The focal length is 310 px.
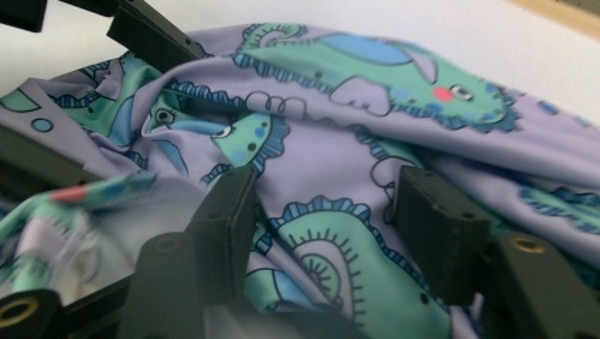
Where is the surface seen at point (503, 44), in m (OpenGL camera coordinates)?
(0.155, 0.095, -0.233)

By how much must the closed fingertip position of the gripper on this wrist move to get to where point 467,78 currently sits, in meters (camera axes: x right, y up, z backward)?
(0.059, 0.043, -0.010)

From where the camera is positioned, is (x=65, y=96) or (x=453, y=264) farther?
(x=65, y=96)

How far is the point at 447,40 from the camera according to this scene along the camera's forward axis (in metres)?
0.23

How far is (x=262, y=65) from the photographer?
0.353ft

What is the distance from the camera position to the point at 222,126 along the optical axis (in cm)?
10.8

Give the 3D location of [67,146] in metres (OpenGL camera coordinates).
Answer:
(-0.076, 0.007, -0.099)

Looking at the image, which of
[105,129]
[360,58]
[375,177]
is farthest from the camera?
[105,129]

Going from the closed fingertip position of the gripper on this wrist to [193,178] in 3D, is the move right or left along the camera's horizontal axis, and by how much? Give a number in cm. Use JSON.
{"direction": "left", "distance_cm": 4.3}

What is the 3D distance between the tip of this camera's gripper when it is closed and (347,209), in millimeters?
27

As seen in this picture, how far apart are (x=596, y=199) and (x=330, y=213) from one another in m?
0.08

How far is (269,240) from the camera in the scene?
8.8 cm

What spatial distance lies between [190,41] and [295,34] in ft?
0.16

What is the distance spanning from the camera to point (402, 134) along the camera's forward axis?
0.307ft

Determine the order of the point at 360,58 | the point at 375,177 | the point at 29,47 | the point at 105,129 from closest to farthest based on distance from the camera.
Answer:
the point at 375,177, the point at 360,58, the point at 105,129, the point at 29,47

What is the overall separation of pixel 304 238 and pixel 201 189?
0.117ft

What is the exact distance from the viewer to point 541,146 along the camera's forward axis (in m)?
0.09

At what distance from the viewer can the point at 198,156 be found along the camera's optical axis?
10.2 centimetres

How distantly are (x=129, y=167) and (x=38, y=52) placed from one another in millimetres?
154

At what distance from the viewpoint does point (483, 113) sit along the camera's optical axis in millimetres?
100

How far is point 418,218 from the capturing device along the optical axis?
3.10 inches

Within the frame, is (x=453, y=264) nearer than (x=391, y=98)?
Yes

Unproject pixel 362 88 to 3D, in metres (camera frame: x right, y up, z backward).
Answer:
(0.021, 0.026, -0.101)

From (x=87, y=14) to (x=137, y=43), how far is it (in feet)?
0.49

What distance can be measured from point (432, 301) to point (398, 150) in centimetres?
4.3

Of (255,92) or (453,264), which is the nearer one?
(453,264)

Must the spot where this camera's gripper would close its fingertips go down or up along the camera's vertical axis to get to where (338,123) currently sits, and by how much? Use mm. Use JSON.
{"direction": "up", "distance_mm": 21}
